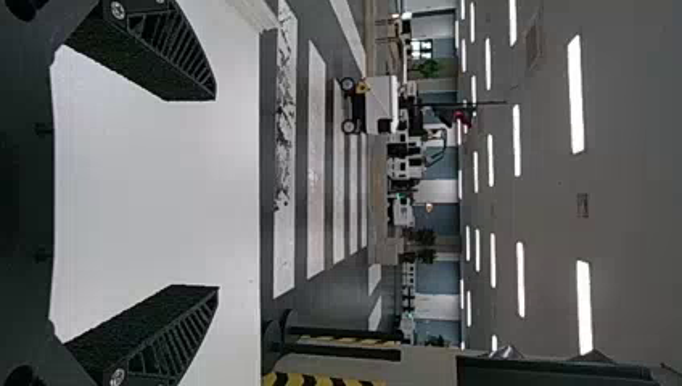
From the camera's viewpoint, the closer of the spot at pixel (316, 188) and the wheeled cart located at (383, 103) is the spot at pixel (316, 188).
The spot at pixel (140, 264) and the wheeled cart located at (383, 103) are 4.31 m apart.
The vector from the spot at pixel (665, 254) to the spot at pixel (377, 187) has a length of 5.28 m.
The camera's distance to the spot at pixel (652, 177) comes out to 2.56 m.
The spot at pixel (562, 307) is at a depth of 4.18 m.
